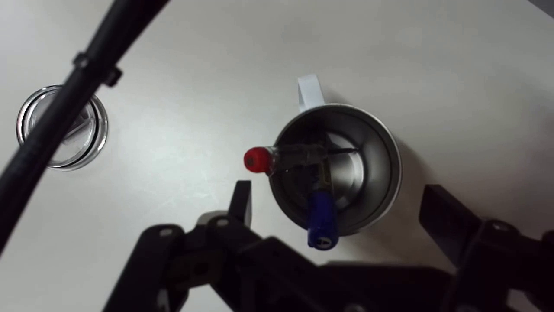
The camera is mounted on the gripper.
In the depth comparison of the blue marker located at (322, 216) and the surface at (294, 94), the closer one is the blue marker located at (322, 216).
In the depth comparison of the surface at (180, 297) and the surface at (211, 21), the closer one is the surface at (180, 297).
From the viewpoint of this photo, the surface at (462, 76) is 0.290 m away.
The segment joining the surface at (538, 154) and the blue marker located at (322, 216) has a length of 0.230 m.
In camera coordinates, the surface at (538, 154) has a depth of 0.284 m.
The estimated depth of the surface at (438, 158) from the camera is 0.288 m.
